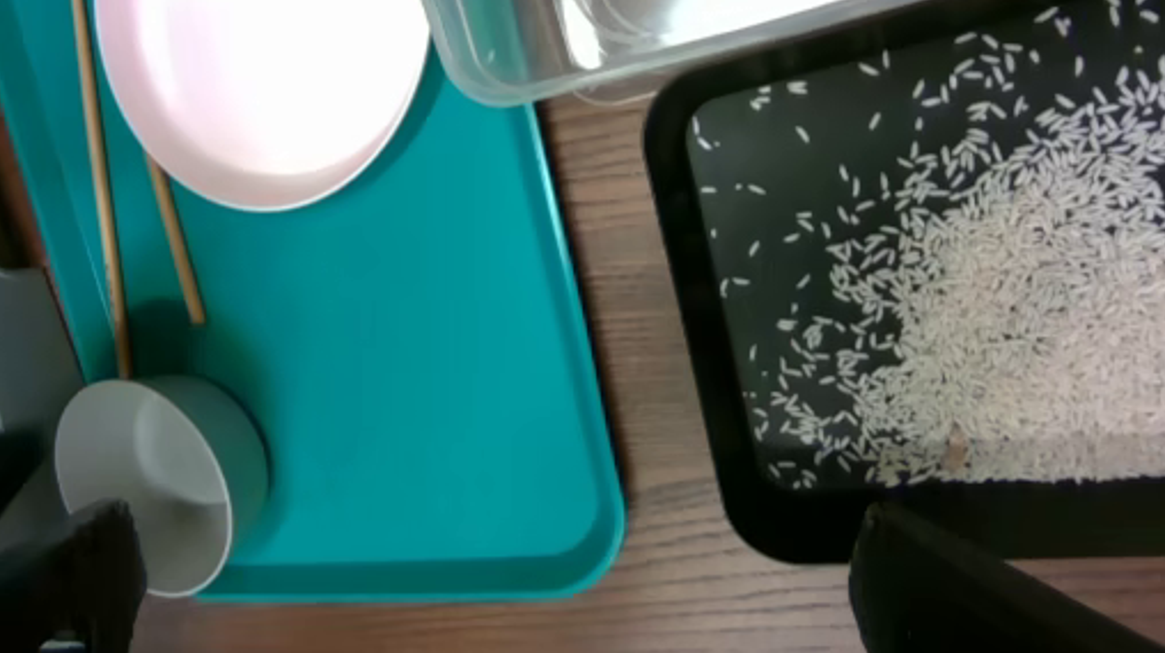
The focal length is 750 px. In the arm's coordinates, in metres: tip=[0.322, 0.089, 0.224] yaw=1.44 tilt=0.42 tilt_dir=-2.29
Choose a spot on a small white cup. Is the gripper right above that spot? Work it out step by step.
Small white cup: at (161, 447)
Going straight down, the gripper lands at: (687, 252)
Gap right in the picture ~ -0.293 m
Gap up in the picture ~ -0.136 m
Picture right, in the arm's axes = (cos(yaw), sin(yaw)) = (cos(1.44), sin(1.44)) = (0.130, 0.991)
Picture up, in the arm's axes = (-sin(yaw), cos(yaw)) = (-0.991, 0.130)
Move = gap right * picture right + gap up * picture up = -0.293 * (0.130, 0.991) + (-0.136) * (-0.991, 0.130) = (0.097, -0.308) m
Goal = tip + move = (0.322, 0.089) + (0.097, -0.308) = (0.419, -0.219) m
Length of the move = sqrt(0.097**2 + (-0.308)**2) = 0.323 m
Lined up (within 0.02 m)? 0.323 >= 0.02, so no
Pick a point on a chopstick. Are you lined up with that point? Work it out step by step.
Chopstick: at (191, 282)
Going straight down, the gripper lands at: (687, 252)
Gap right in the picture ~ -0.261 m
Gap up in the picture ~ -0.035 m
Picture right, in the arm's axes = (cos(yaw), sin(yaw)) = (cos(1.44), sin(1.44)) = (0.130, 0.991)
Picture up, in the arm's axes = (-sin(yaw), cos(yaw)) = (-0.991, 0.130)
Move = gap right * picture right + gap up * picture up = -0.261 * (0.130, 0.991) + (-0.035) * (-0.991, 0.130) = (0.001, -0.263) m
Goal = tip + move = (0.322, 0.089) + (0.001, -0.263) = (0.323, -0.174) m
Length of the move = sqrt(0.001**2 + (-0.263)**2) = 0.263 m
Lined up (within 0.02 m)? 0.263 >= 0.02, so no
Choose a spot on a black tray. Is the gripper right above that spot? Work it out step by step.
Black tray: at (1150, 516)
Going straight down, the gripper lands at: (687, 252)
Gap right in the picture ~ 0.162 m
Gap up in the picture ~ -0.080 m
Picture right, in the arm's axes = (cos(yaw), sin(yaw)) = (cos(1.44), sin(1.44)) = (0.130, 0.991)
Picture up, in the arm's axes = (-sin(yaw), cos(yaw)) = (-0.991, 0.130)
Move = gap right * picture right + gap up * picture up = 0.162 * (0.130, 0.991) + (-0.080) * (-0.991, 0.130) = (0.100, 0.150) m
Goal = tip + move = (0.322, 0.089) + (0.100, 0.150) = (0.422, 0.239) m
Length of the move = sqrt(0.100**2 + 0.150**2) = 0.180 m
Lined up (within 0.02 m)? 0.180 >= 0.02, so no
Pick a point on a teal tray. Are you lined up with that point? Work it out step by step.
Teal tray: at (395, 344)
Going straight down, the gripper lands at: (687, 252)
Gap right in the picture ~ -0.138 m
Gap up in the picture ~ -0.055 m
Picture right, in the arm's axes = (cos(yaw), sin(yaw)) = (cos(1.44), sin(1.44)) = (0.130, 0.991)
Picture up, in the arm's axes = (-sin(yaw), cos(yaw)) = (-0.991, 0.130)
Move = gap right * picture right + gap up * picture up = -0.138 * (0.130, 0.991) + (-0.055) * (-0.991, 0.130) = (0.037, -0.144) m
Goal = tip + move = (0.322, 0.089) + (0.037, -0.144) = (0.359, -0.055) m
Length of the move = sqrt(0.037**2 + (-0.144)**2) = 0.149 m
Lined up (within 0.02 m)? 0.149 >= 0.02, so no
